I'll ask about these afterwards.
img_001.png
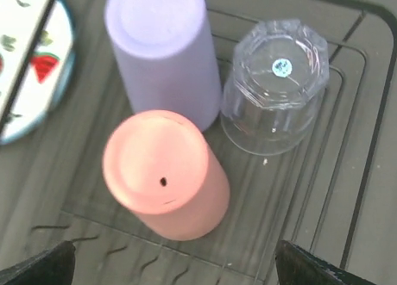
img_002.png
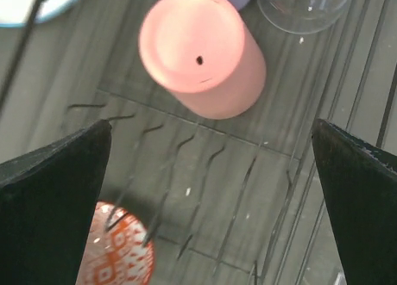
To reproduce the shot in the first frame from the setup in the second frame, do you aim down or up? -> up
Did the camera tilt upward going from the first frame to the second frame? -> no
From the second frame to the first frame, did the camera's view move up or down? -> up
